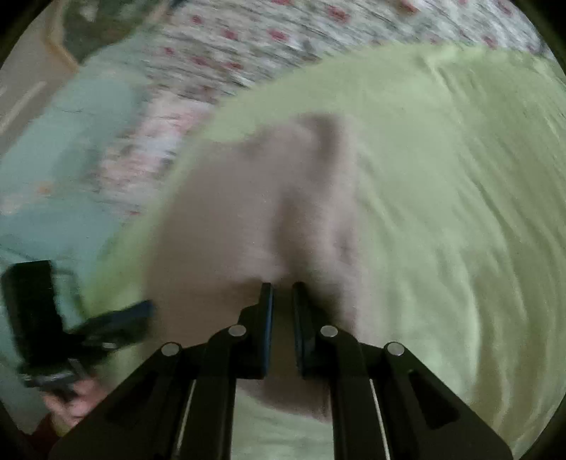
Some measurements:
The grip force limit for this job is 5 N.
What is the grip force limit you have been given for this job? My grip force limit for this job is 5 N.
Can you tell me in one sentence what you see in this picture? A blurry grayish-brown piece of fabric lies on a pale green sheet in front of black gripper fingers, with flower-patterned fabric behind it.
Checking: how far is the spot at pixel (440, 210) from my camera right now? Maybe 14 centimetres.
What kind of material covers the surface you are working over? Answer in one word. Fabric
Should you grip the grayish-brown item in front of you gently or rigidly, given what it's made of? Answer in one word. Gently
